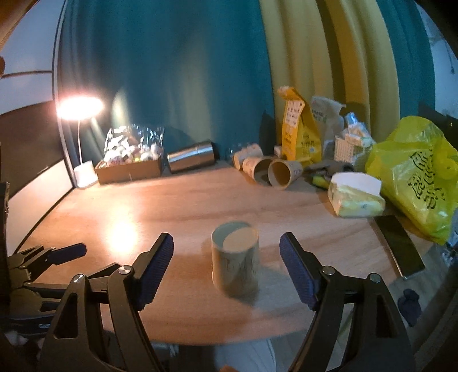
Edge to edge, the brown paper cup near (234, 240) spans 2.1in.
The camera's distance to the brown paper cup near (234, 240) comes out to 7.5in.
